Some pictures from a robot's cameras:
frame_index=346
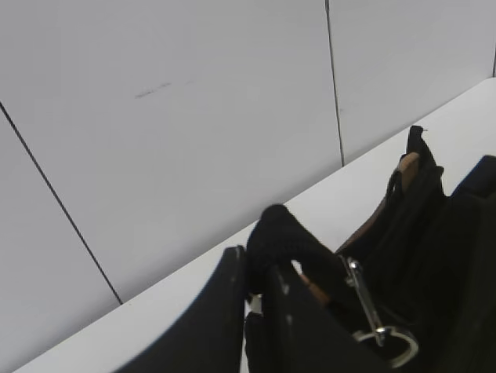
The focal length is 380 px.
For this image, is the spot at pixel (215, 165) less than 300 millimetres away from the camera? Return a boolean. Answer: False
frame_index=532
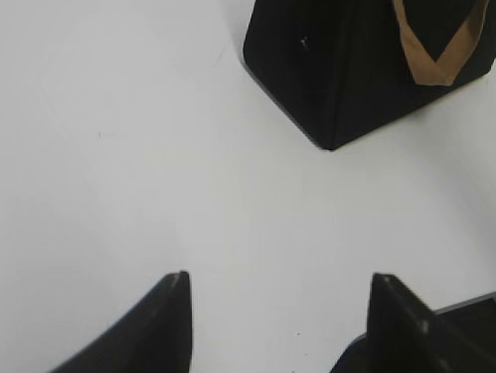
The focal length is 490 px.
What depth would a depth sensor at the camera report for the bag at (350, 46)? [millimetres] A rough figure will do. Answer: 387 millimetres
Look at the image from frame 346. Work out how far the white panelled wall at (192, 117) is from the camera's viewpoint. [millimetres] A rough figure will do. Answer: 452 millimetres
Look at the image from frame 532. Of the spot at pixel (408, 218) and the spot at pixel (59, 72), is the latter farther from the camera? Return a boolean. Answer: True
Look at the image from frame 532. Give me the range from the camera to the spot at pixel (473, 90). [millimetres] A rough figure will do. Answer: 526 millimetres
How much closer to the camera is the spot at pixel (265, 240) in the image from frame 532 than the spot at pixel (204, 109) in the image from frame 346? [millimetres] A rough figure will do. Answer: 59 millimetres
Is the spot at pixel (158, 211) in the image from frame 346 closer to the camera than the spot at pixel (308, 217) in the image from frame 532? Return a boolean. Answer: False
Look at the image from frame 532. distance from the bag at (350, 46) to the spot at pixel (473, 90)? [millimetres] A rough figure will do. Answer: 215 millimetres
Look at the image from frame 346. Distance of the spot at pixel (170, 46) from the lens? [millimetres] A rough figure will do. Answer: 403 millimetres
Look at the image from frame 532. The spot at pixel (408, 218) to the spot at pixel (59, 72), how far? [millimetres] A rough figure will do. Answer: 357 millimetres
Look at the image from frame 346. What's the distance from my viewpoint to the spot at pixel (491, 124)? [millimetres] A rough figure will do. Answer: 628 millimetres
